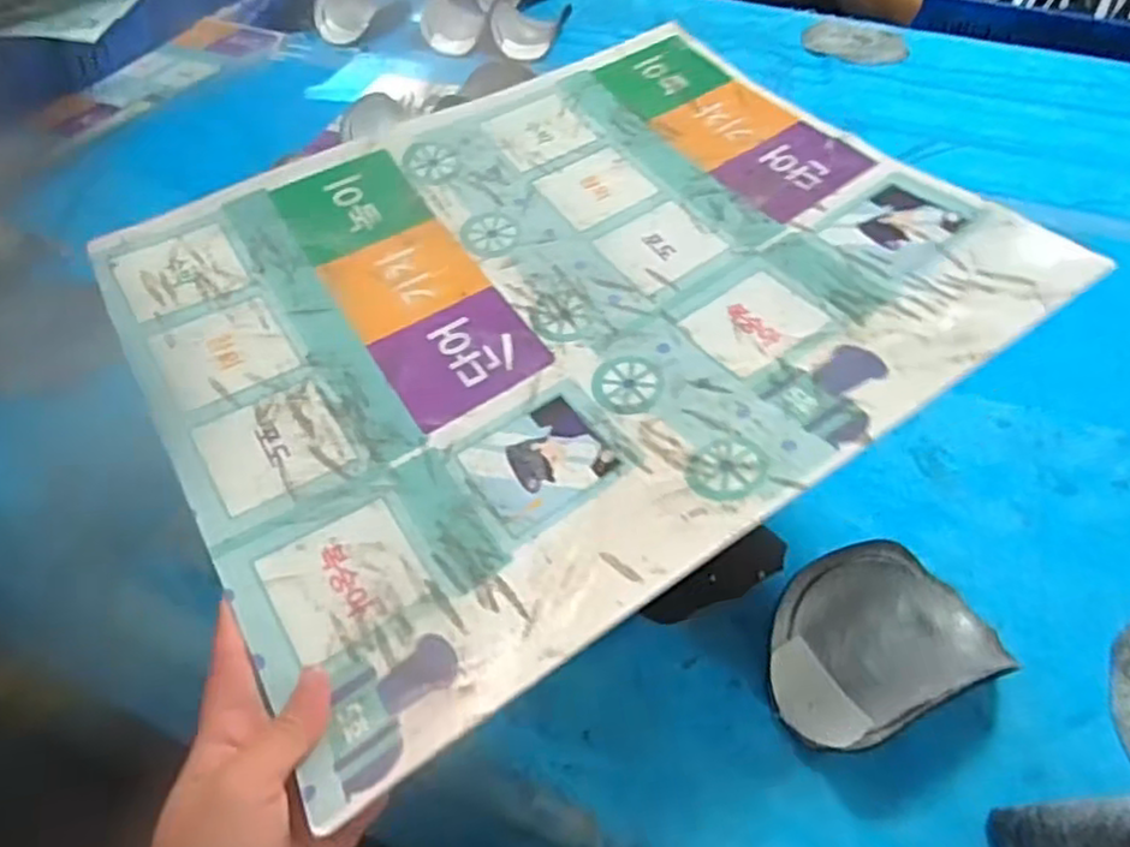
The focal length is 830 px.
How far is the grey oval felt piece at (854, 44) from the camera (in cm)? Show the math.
Opposite edges: (802, 34), (908, 54)
True size ≈ 15.7 cm
Apparent size = √((908 − 802)² + (54 − 34)²) = 108 px
Distance from the camera = focal length × true size / apparent size = 830 × 15.7 / 108 = 120.7 cm
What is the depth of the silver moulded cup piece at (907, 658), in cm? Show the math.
Opposite edges: (780, 719), (975, 613)
True size ≈ 12.9 cm
Apparent size = √((975 − 780)² + (719 − 613)²) = 222 px
Distance from the camera = focal length × true size / apparent size = 830 × 12.9 / 222 = 48.2 cm
